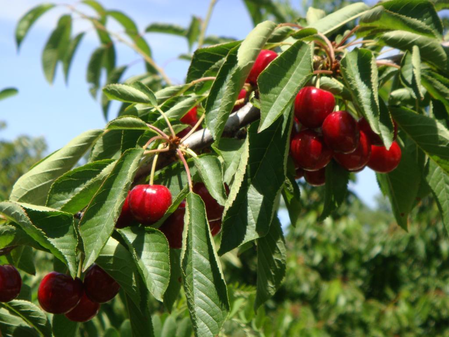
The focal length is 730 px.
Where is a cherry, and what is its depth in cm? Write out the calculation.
Location: (59, 293)
Endpoints: (37, 297), (82, 288)
Apparent size = √((82 − 37)² + (297 − 288)²) = 46 px
Real size ≈ 2.6 cm
Depth = focal length × real size ÷ apparent size = 730 × 2.6 ÷ 46 = 41.3 cm
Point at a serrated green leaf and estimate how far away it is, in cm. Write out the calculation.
Location: (108, 205)
Endpoints: (83, 269), (133, 148)
Apparent size = √((133 − 83)² + (269 − 148)²) = 131 px
Real size ≈ 6.7 cm
Depth = focal length × real size ÷ apparent size = 730 × 6.7 ÷ 131 = 37.3 cm
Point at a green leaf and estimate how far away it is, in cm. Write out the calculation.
Location: (256, 185)
Endpoints: (221, 254), (286, 110)
Apparent size = √((286 − 221)² + (254 − 110)²) = 158 px
Real size ≈ 8.7 cm
Depth = focal length × real size ÷ apparent size = 730 × 8.7 ÷ 158 = 40.2 cm
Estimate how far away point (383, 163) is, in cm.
46.9
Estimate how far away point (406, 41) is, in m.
0.451
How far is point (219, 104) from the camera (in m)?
0.399
